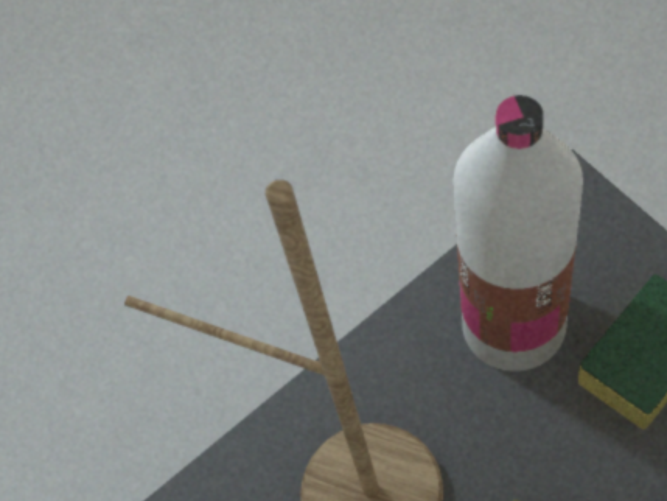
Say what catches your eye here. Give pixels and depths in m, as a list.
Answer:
- sponge (649,350): 0.968 m
- bottle (516,237): 0.813 m

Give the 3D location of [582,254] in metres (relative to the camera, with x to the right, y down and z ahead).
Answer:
(0.216, 0.003, 1.059)

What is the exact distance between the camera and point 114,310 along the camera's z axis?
186.3cm

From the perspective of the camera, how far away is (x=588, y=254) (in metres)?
1.059

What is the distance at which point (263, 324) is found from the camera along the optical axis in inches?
71.74

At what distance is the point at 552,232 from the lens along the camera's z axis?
81.8 cm

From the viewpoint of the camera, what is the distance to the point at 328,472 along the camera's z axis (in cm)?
98.1

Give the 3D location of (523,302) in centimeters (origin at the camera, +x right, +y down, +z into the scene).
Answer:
(14.0, 3.8, 90.1)

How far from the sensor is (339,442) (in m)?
0.991

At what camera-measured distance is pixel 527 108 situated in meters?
0.766

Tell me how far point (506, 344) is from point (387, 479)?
0.142m

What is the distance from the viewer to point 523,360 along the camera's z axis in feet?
3.269
